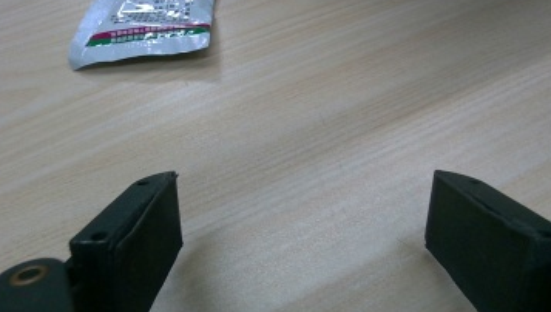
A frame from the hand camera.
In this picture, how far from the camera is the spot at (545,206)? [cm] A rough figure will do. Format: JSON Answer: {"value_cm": 11}
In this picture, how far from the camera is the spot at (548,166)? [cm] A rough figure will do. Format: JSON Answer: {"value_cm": 12}
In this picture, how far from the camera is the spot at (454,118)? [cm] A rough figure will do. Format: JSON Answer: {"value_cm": 13}
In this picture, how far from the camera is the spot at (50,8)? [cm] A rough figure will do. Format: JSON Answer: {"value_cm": 19}
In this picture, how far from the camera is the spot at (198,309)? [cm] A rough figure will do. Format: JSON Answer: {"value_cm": 10}
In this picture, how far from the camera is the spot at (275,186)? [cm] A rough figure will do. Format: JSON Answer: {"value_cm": 12}
